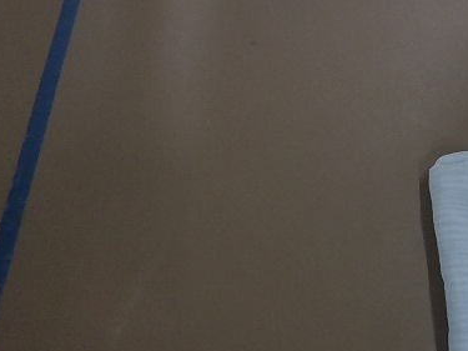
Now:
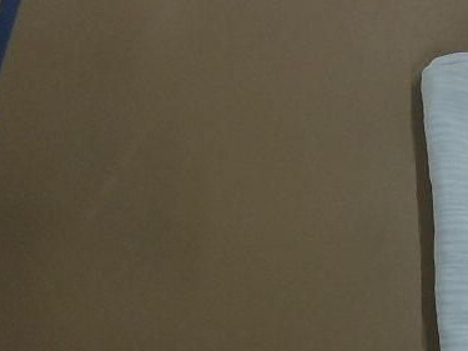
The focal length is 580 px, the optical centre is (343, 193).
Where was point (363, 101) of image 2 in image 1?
[376, 203]
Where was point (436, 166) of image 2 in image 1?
[447, 264]
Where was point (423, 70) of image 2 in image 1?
[430, 169]
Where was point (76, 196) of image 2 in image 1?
[108, 314]
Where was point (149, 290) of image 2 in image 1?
out of view
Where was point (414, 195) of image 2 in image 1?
[428, 293]
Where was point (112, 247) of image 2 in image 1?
out of view
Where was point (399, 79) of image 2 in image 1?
[409, 178]
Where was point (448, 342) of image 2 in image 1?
out of view
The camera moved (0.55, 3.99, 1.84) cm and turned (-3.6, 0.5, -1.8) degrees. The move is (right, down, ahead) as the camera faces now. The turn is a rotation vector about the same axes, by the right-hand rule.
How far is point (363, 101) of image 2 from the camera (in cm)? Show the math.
In image 1: (376, 203)
Lens distortion: small
Corrected for the turn = (376, 203) rotated by (3.6, -0.5, 1.8) degrees = (371, 168)
Disparity in y = 168 - 101 = 67 px
Pixels from centre = 168 - 193 = -25 px
Depth = (focal length * move down - pixels from centre * move ahead) / disparity = (580 * 3.99 - (-25) * 1.84) / 67 = (2314.2 - (-46)) / 67 = 2360.2 / 67 = 35.2 cm
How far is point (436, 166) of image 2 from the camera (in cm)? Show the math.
In image 1: (447, 264)
Lens distortion: small
Corrected for the turn = (447, 264) rotated by (3.6, -0.5, 1.8) degrees = (439, 230)
Disparity in y = 230 - 166 = 64 px
Pixels from centre = 230 - 193 = 37 px
Depth = (focal length * move down - pixels from centre * move ahead) / disparity = (580 * 3.99 - 37 * 1.84) / 64 = (2314.2 - 68.08) / 64 = 2246.12 / 64 = 35.1 cm
